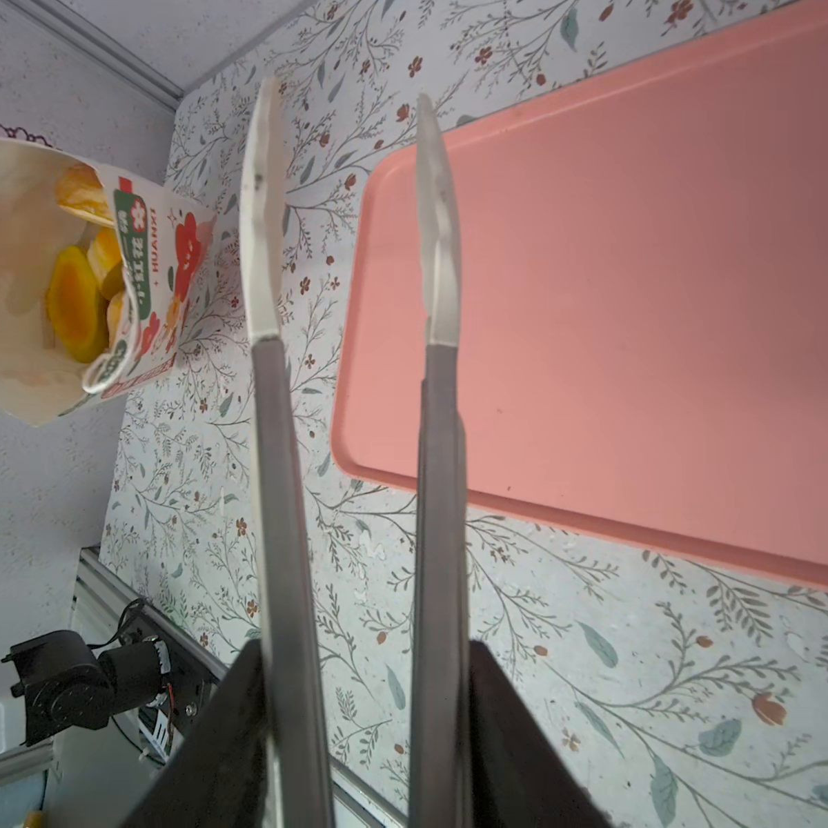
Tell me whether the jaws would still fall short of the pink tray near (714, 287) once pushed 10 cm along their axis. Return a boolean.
True
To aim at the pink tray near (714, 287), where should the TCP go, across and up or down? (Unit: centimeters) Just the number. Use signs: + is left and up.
[-19.1, +2.7]
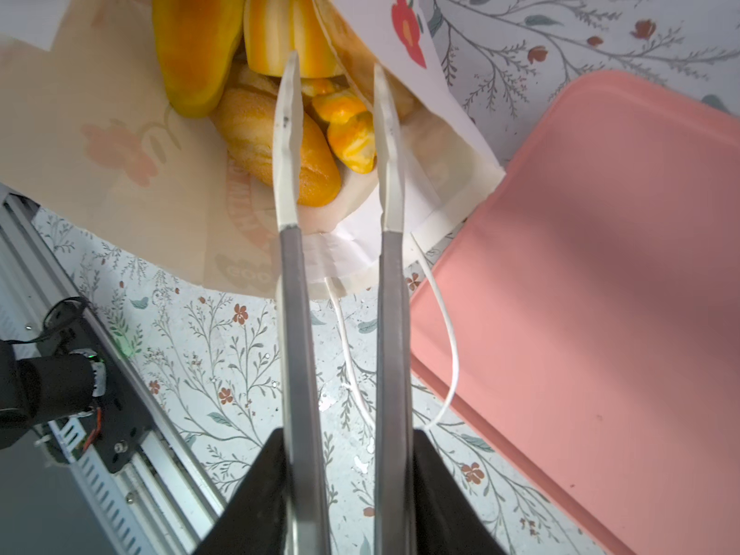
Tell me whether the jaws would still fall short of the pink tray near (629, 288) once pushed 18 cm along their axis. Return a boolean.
False
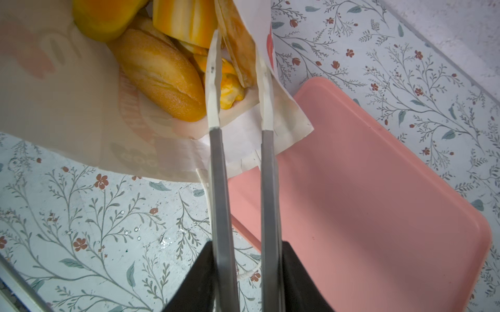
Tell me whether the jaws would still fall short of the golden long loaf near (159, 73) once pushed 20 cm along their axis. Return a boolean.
False
